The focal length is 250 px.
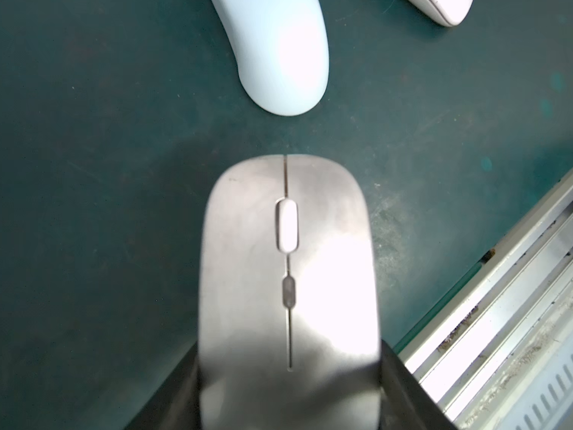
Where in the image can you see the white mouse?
[441, 3]

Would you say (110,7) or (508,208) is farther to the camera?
(508,208)

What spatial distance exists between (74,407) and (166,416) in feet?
0.382

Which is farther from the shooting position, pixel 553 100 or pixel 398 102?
pixel 553 100

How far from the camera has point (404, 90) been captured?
0.187m

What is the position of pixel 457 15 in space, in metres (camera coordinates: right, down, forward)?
(0.125, -0.136, 0.182)

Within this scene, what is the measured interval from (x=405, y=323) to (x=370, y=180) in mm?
97

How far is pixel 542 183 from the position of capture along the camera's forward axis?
0.214 metres

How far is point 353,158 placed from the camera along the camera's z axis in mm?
176

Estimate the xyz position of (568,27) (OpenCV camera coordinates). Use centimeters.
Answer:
(26.0, -16.2, 22.8)

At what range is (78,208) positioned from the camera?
0.457 ft

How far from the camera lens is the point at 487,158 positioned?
7.95 inches

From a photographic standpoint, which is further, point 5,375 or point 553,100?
point 553,100

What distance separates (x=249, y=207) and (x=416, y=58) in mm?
190

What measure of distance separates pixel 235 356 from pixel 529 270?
243mm

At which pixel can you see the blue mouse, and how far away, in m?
(278, 49), 0.134 m

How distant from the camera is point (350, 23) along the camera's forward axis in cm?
17.9

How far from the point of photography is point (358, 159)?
0.580 feet

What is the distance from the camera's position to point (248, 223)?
0.269 feet
